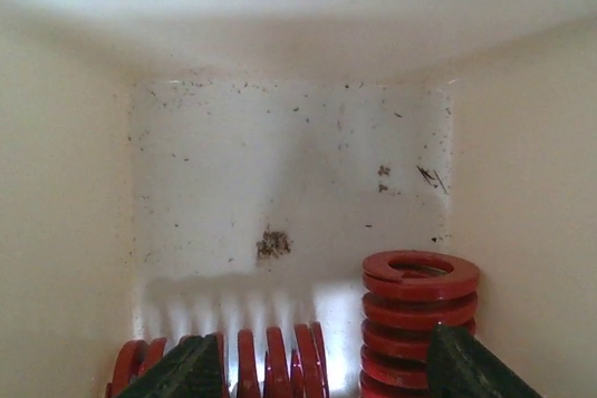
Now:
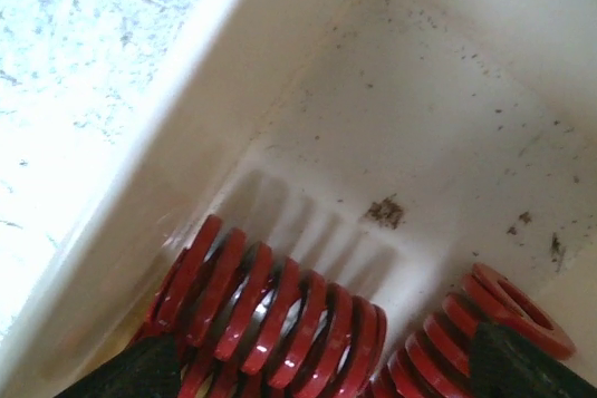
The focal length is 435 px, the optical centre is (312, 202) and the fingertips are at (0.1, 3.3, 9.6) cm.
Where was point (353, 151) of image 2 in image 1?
[210, 216]
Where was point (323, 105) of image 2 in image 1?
[162, 198]
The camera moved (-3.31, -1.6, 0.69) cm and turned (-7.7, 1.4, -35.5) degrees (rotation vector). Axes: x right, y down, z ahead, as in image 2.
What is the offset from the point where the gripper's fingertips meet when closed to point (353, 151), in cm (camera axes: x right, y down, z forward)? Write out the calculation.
Match in image 1: (210, 216)
Lens distortion: small
Corrected for the turn = (210, 216) rotated by (7.7, -1.4, 35.5) degrees = (227, 94)
Shift in x = 227 - 353 = -126 px
Pixels from centre = 227 - 312 = -85 px
Depth = (focal length × move right - pixels from centre × move ahead) / shift = (435 × (-3.31) - (-85) × 0.69) / (-126) = (-1439.85 - (-58.65)) / (-126) = -1381.2 / (-126) = 11.0 cm
Right of the camera = (x - centre x) × depth / focal length = (353 - 312) × 11.0 / 435 = 1.0 cm
Down from the camera = (y - centre y) × depth / focal length = (151 - 202) × 11.0 / 435 = -1.3 cm
Offset = (right, down, depth) - fingertips = (1.0, -1.3, 11.0) - (0.1, 3.3, 9.6) = (0.9, -4.6, 1.4) cm
Between the fingers? no
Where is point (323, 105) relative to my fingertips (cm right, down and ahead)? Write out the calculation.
Match in image 1: (162, 198)
Lens distortion: small
Corrected for the turn = (162, 198) rotated by (7.7, -1.4, 35.5) degrees = (196, 50)
Shift in x = 196 - 323 = -127 px
Pixels from centre = 196 - 312 = -116 px
Depth = (focal length × move right - pixels from centre × move ahead) / shift = (435 × (-3.31) - (-116) × 0.69) / (-127) = (-1439.85 - (-80.04)) / (-127) = -1359.81 / (-127) = 10.7 cm
Right of the camera = (x - centre x) × depth / focal length = (323 - 312) × 10.7 / 435 = 0.3 cm
Down from the camera = (y - centre y) × depth / focal length = (105 - 202) × 10.7 / 435 = -2.4 cm
Offset = (right, down, depth) - fingertips = (0.3, -2.4, 10.7) - (0.1, 3.3, 9.6) = (0.2, -5.7, 1.1) cm
Between the fingers? no
